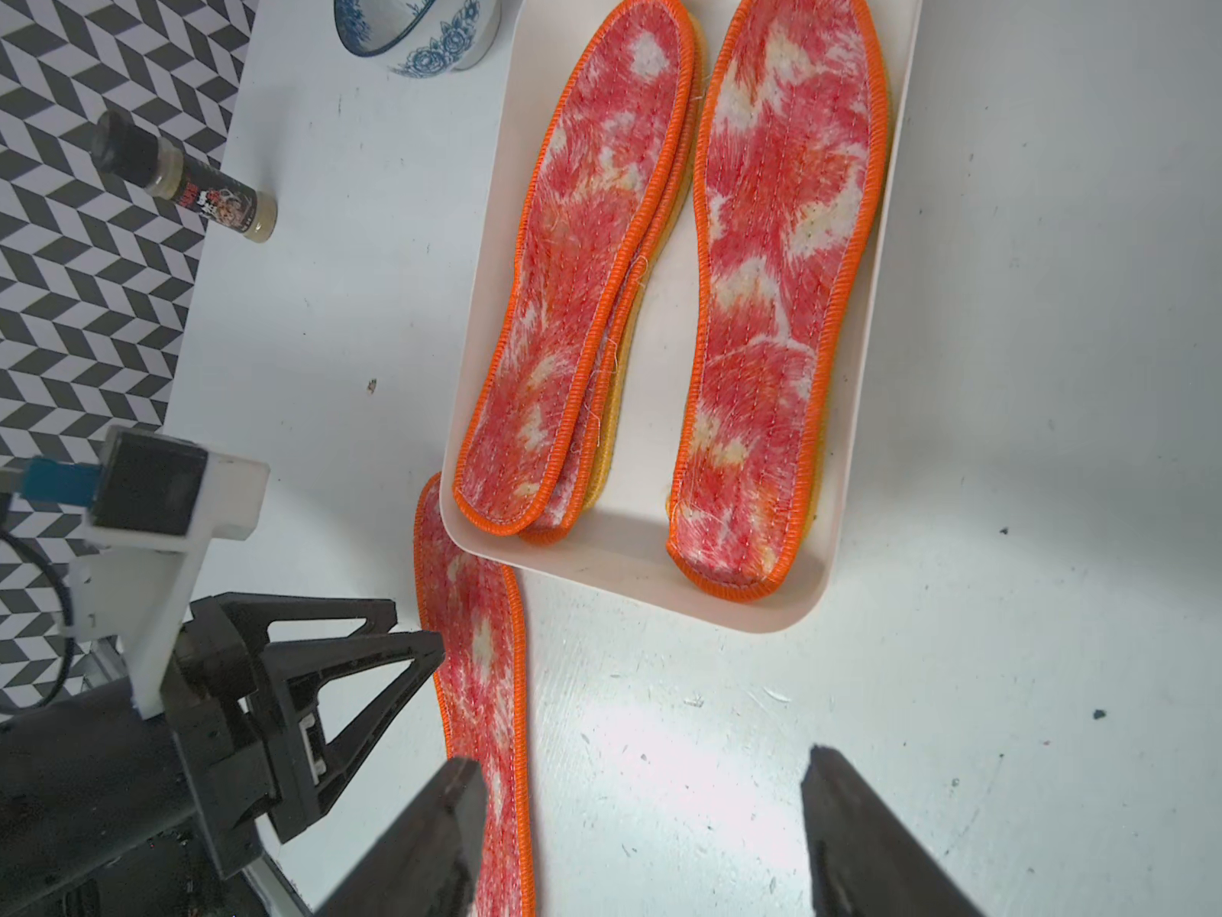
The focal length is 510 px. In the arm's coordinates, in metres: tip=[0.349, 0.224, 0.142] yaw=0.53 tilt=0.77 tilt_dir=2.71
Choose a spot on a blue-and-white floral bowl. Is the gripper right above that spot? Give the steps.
Blue-and-white floral bowl: pixel (425, 36)
Spot straight below the gripper: (764, 654)
Error right in the picture ≈ -0.167 m
Error up in the picture ≈ 0.310 m
Picture right, in the arm's axes = (cos(yaw), sin(yaw)) = (cos(0.53), sin(0.53)) = (0.863, 0.506)
Picture up, in the arm's axes = (-sin(yaw), cos(yaw)) = (-0.506, 0.863)
Move = error right × picture right + error up × picture up = -0.167 × (0.863, 0.506) + 0.310 × (-0.506, 0.863) = (-0.301, 0.183) m
Goal = tip + move = (0.349, 0.224) + (-0.301, 0.183) = (0.048, 0.407) m
Length of the move = √((-0.301)² + 0.183²) = 0.352 m
Lined up (within 0.02 m)? 0.352 ≥ 0.02, so no
